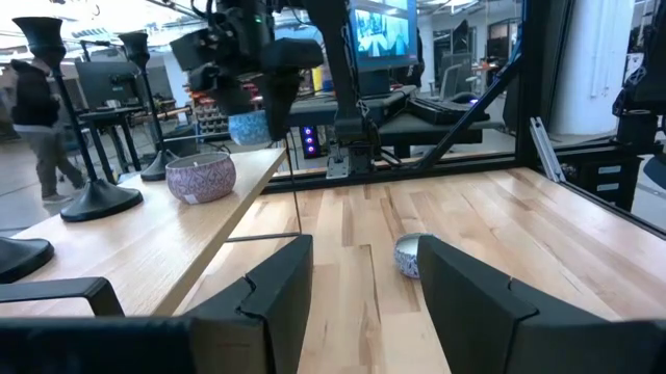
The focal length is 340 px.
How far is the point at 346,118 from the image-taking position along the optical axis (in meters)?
0.683

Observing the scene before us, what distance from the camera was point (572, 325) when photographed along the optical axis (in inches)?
1.86

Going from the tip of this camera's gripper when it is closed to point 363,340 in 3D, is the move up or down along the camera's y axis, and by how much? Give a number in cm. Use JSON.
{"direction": "down", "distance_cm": 13.0}

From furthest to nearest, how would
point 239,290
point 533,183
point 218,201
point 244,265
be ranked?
point 533,183
point 244,265
point 218,201
point 239,290

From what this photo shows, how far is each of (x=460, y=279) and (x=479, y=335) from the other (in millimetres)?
12

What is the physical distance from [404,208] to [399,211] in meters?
0.017

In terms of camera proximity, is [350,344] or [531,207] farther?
[531,207]

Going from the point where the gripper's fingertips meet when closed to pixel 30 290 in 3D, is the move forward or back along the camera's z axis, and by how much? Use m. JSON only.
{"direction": "forward", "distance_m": 0.043}

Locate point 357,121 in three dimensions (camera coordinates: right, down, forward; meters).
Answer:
(0.044, -0.140, 0.683)

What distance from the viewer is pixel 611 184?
2.467 feet

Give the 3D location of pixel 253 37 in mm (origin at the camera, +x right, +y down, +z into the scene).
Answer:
(-87, -161, 354)

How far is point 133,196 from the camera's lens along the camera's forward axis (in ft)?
1.132

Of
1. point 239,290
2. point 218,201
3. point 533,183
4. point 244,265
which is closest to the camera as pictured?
point 239,290

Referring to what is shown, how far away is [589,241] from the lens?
1.477ft

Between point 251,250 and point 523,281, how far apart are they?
0.394m

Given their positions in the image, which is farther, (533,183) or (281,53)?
(533,183)

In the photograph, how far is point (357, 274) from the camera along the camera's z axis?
442 mm

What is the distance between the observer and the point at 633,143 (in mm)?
720

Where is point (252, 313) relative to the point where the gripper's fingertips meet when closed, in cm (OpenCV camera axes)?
(-2.5, 0.3, -5.1)

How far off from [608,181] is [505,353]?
0.899m

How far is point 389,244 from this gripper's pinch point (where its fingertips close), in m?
0.408

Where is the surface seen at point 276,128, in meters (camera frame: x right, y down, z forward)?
(-0.069, -0.072, 0.392)

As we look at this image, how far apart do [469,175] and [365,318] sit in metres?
0.487

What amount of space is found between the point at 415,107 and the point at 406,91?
185mm

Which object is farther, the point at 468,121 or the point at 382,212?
the point at 468,121

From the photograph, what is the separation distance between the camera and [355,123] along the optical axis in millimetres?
685

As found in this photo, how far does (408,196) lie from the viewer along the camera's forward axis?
2.177ft
